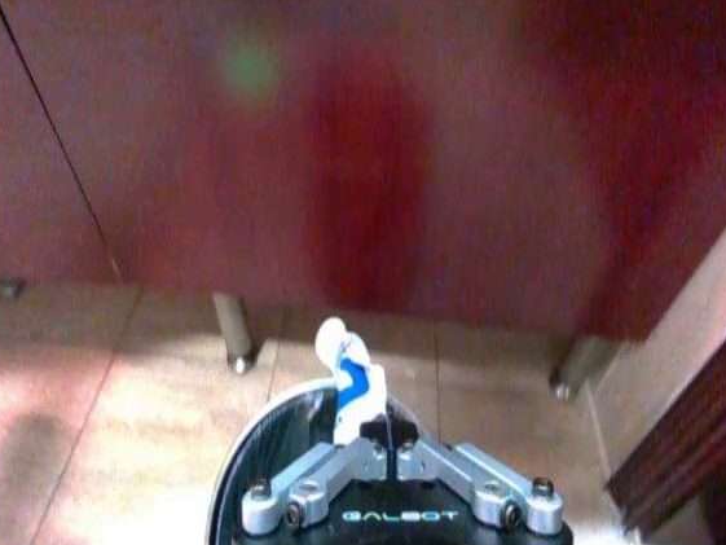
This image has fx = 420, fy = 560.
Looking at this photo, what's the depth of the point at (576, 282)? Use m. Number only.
0.531

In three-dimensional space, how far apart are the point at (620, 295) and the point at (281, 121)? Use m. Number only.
0.450

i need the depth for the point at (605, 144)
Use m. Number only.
0.416

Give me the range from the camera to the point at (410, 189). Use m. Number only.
0.470

